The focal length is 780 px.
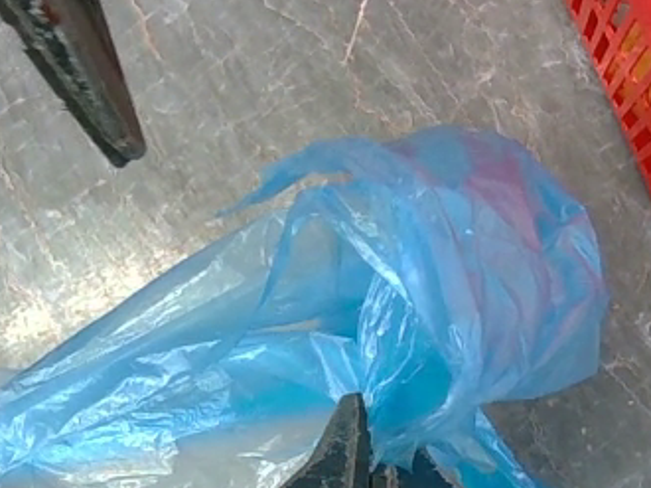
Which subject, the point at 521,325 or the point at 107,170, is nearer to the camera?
the point at 521,325

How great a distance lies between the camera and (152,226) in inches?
19.55

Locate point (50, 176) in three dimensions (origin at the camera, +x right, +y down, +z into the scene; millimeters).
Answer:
(-174, -41, 510)

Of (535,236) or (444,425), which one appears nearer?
(444,425)

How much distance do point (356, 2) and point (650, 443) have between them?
0.329m

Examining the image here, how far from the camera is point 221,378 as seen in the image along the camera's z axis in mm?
147

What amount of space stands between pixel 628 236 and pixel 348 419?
0.384 meters

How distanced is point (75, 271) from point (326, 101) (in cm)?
19.0

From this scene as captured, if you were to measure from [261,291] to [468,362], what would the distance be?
0.046 m

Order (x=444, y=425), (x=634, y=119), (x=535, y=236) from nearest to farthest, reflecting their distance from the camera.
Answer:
(x=444, y=425) → (x=535, y=236) → (x=634, y=119)

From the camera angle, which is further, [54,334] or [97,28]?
[54,334]

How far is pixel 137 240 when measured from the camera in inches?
19.54

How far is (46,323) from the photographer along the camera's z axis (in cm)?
49.3

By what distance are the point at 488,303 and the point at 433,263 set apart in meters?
0.011

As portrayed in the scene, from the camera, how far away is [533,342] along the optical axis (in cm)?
12.9

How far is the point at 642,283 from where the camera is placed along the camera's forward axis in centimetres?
45.7

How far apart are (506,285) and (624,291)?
0.362 m

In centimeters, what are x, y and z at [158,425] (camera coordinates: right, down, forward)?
(-3.2, 3.5, 14.7)

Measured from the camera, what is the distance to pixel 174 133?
19.93 inches

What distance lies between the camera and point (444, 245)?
0.127 meters

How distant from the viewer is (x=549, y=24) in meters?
0.493

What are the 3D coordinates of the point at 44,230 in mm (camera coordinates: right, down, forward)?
(-177, -8, 504)

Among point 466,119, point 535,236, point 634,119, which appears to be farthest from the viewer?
point 466,119
